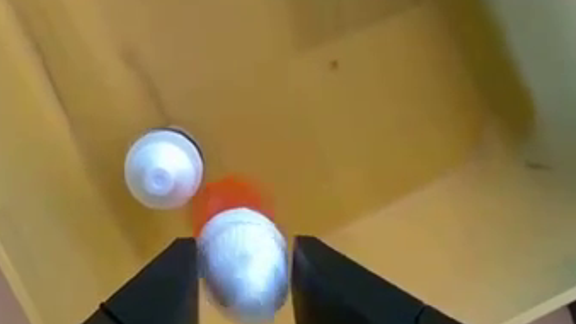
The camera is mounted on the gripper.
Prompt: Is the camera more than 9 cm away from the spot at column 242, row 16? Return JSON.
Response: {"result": true}

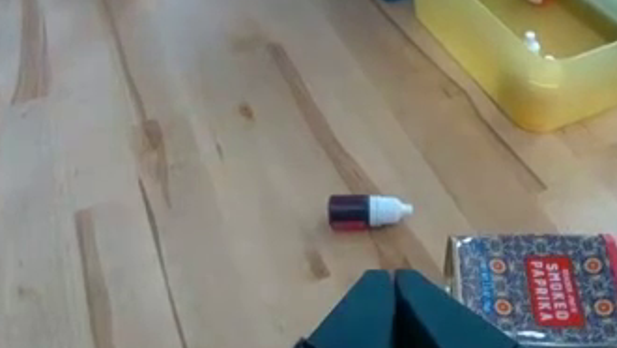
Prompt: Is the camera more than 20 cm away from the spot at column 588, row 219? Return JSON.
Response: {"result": true}

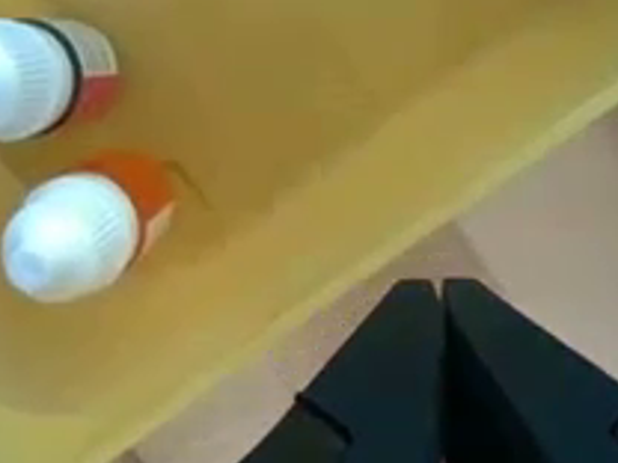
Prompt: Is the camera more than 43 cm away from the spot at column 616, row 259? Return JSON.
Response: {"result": false}

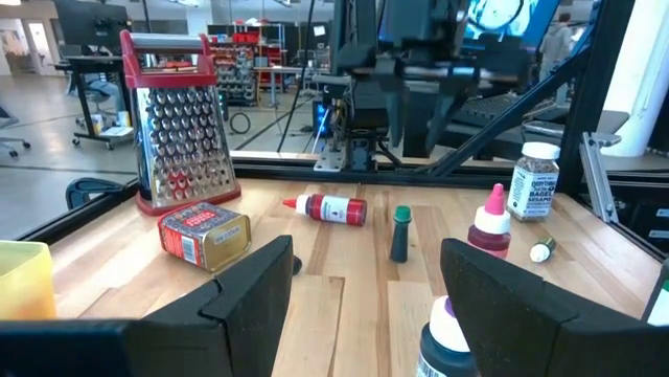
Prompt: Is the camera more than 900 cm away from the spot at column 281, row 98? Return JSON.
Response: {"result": false}

